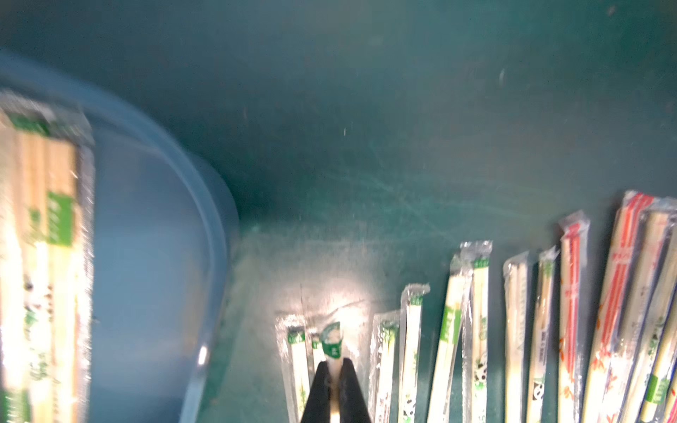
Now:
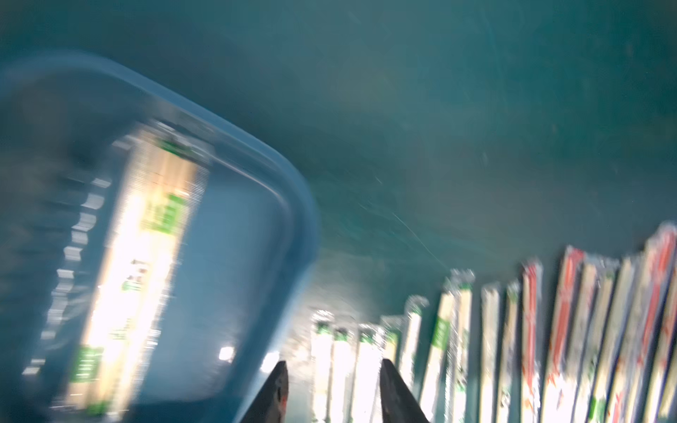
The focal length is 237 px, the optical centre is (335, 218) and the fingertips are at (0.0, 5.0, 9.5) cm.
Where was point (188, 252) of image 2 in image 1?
[99, 265]
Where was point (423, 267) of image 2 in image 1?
[420, 244]
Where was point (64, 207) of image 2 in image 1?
out of view
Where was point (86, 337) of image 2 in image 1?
[5, 381]
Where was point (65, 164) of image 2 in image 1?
out of view
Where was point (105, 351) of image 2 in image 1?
[31, 393]
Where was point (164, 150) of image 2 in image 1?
[28, 133]
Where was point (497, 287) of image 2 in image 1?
[525, 259]
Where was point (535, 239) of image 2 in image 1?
[578, 188]
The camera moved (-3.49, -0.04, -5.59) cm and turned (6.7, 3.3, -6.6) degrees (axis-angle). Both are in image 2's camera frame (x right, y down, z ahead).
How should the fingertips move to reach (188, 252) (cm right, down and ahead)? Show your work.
Same point in image 1: (99, 265)
Lens distortion: small
Without the rotation = (99, 265) rotated by (-6.7, -3.3, 6.6) degrees = (58, 267)
Shift in x = 58 - 188 = -130 px
Pixels from centre = 58 - 335 = -277 px
Depth = (focal length * move right - pixels from centre * move ahead) / shift = (237 * (-3.49) - (-277) * (-5.59)) / (-130) = (-827.13 - 1548.43) / (-130) = -2375.56 / (-130) = 18.3 cm
Right of the camera = (x - centre x) * depth / focal length = (188 - 335) * 18.3 / 237 = -11.4 cm
Down from the camera = (y - centre y) * depth / focal length = (252 - 218) * 18.3 / 237 = 2.6 cm
From the fingertips = (right, down, depth) - fingertips = (-11.4, 2.6, 18.3) - (0.0, 5.0, 9.5) = (-11.4, -2.4, 8.8) cm
Between the fingers? no
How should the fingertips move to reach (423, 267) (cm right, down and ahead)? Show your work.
Same point in image 1: (420, 244)
Lens distortion: small
Without the rotation = (420, 244) rotated by (-6.7, -3.3, 6.6) degrees = (401, 281)
Shift in x = 401 - 423 = -22 px
Pixels from centre = 401 - 335 = 66 px
Depth = (focal length * move right - pixels from centre * move ahead) / shift = (237 * (-3.49) - 66 * (-5.59)) / (-22) = (-827.13 - (-368.94)) / (-22) = -458.19 / (-22) = 20.8 cm
Right of the camera ≈ 7.7 cm
Down from the camera ≈ 4.0 cm
From the fingertips = (right, down, depth) - fingertips = (7.7, 4.0, 20.8) - (0.0, 5.0, 9.5) = (7.7, -1.0, 11.3) cm
Between the fingers? no
